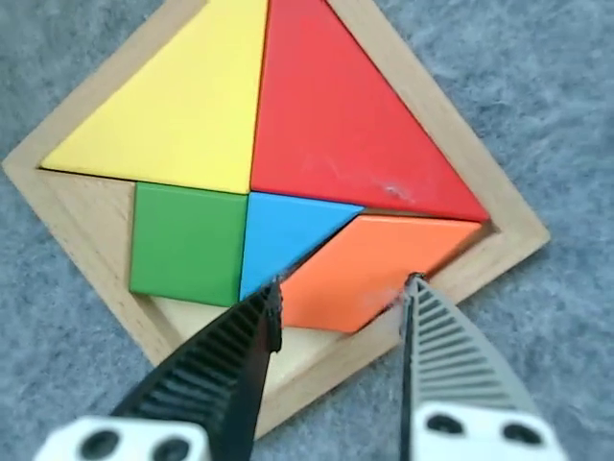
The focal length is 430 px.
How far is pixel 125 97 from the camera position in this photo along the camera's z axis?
131mm

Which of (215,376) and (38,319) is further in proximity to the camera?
(38,319)

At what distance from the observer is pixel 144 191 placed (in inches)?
5.22

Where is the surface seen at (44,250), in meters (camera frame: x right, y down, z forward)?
(-0.091, 0.007, 0.151)

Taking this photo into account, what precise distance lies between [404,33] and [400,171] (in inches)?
1.60

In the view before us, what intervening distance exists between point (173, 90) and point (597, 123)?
0.395 feet

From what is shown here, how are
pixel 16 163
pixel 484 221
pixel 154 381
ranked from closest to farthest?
pixel 154 381 < pixel 484 221 < pixel 16 163

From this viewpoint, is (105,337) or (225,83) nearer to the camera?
(225,83)

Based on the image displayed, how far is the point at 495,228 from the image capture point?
0.119m

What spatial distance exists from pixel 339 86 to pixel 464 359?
7.7 centimetres

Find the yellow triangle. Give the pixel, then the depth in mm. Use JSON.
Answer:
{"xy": [183, 107], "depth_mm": 128}

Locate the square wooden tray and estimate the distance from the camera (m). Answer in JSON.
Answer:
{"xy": [476, 163], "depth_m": 0.118}

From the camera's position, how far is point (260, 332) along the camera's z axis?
0.108 m

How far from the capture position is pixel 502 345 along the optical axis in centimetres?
13.1

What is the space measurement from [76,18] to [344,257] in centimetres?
11.5

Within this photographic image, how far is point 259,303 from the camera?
4.59 inches

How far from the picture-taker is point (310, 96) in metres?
0.122

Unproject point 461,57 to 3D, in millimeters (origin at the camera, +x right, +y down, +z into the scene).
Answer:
(44, -49, 124)

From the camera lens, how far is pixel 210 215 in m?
0.130
